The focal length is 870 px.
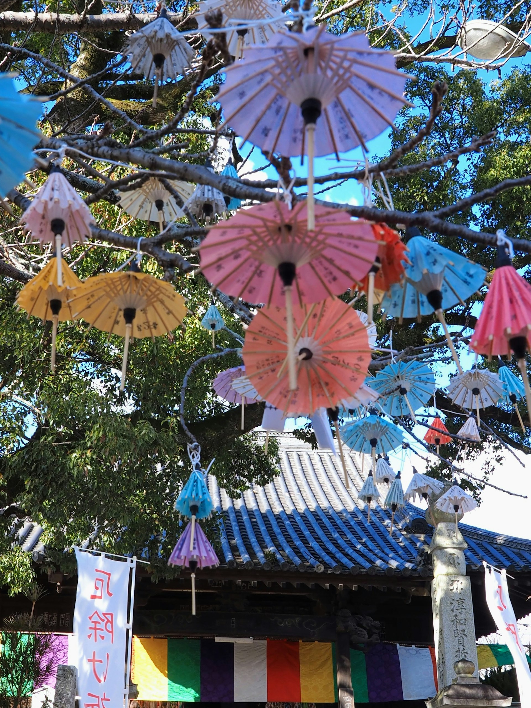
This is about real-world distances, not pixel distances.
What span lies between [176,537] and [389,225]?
7212 millimetres

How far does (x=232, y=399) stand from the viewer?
5072 mm

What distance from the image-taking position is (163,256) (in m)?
3.02

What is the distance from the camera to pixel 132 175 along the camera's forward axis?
134 inches

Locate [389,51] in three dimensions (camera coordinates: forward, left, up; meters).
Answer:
(2.52, -0.34, 0.84)

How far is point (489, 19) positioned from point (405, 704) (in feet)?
46.9

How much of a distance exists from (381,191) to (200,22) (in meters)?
1.42

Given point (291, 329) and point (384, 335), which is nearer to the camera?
point (291, 329)

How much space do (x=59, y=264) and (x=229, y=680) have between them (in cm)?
1393

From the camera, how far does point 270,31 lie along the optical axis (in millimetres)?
4090

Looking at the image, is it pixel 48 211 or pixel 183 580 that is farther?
pixel 183 580

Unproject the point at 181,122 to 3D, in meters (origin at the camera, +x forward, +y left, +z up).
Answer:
(7.68, 0.75, 2.02)

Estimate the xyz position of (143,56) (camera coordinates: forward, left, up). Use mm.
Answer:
(4787, 674, 1613)

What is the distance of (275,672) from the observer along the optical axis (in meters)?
15.8

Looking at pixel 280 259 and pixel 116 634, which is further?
pixel 116 634

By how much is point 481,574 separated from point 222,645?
4919mm

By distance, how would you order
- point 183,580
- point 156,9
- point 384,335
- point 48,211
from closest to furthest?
point 48,211, point 156,9, point 384,335, point 183,580

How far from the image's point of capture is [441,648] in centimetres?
1007

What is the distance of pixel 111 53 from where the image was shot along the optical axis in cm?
566

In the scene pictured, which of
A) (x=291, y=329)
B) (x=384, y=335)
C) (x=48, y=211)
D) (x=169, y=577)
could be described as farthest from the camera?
(x=169, y=577)

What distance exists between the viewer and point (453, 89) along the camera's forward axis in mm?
11320

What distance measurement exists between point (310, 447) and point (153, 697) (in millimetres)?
7064

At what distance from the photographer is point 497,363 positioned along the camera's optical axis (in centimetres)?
999
